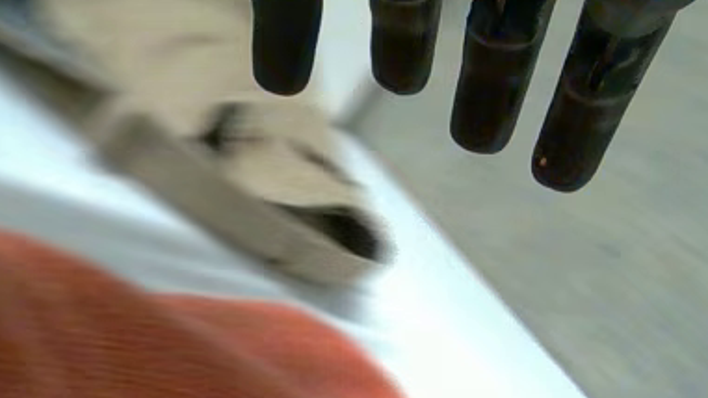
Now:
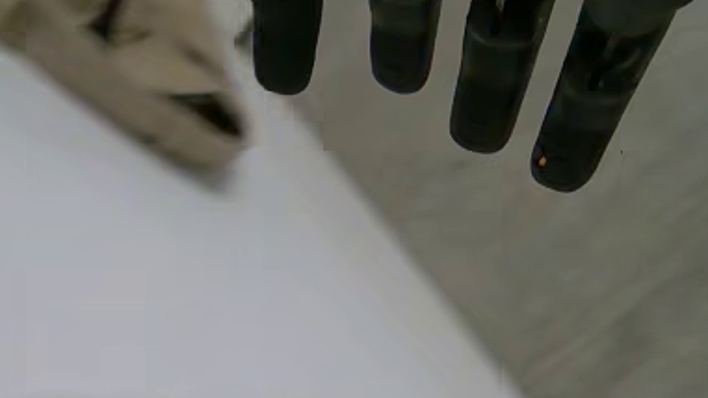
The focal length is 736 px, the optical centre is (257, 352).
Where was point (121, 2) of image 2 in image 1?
[234, 110]
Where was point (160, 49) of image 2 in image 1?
[274, 152]
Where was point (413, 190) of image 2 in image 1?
[550, 281]
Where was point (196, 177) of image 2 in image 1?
[323, 299]
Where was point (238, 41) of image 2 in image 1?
[343, 126]
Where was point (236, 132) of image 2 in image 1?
[370, 248]
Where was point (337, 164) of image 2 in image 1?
[458, 253]
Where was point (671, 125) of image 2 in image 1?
out of view
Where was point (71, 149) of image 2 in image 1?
[188, 287]
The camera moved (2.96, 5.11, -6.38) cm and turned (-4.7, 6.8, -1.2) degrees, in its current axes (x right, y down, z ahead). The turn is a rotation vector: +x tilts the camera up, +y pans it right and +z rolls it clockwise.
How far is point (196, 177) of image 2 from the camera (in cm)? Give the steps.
Match in image 1: (323, 299)
Lens distortion: small
With the camera's turn undone = (323, 299) rotated by (4.7, -6.8, 1.2) degrees = (237, 239)
Shift in y = 239 − 177 = 62 px
Pixels from centre = 239 − 352 = -113 px
Depth = (focal length × move down − pixels from centre × move ahead) ÷ shift = (736 × 5.11 − (-113) × (-6.38)) ÷ 62 = (3760.96 − 720.94) ÷ 62 = 3040.02 ÷ 62 = 49.0 cm
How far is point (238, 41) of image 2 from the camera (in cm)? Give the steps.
Match in image 1: (343, 126)
Lens distortion: small
With the camera's turn undone = (343, 126) rotated by (4.7, -6.8, 1.2) degrees = (262, 61)
Shift in x = 262 − 238 = 24 px
Pixels from centre = 262 − 257 = 5 px
Depth = (focal length × move right − pixels from centre × move ahead) ÷ shift = (736 × 2.96 − 5 × (-6.38)) ÷ 24 = (2178.56 − (-31.9)) ÷ 24 = 2210.46 ÷ 24 = 92.1 cm
